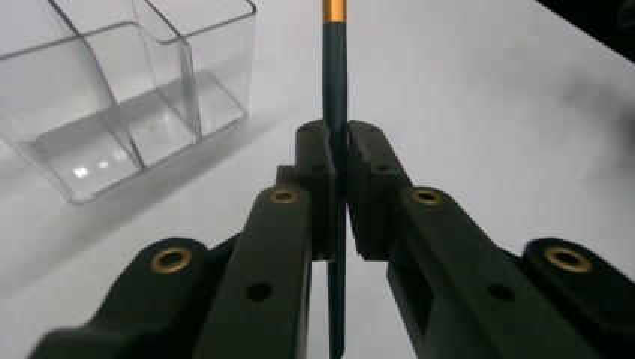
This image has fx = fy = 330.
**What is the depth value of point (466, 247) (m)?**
I'd estimate 0.061m.

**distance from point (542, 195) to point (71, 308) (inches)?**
I'd say 13.2in.

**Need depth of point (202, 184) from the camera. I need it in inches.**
Around 8.3in.

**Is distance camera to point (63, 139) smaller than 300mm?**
yes

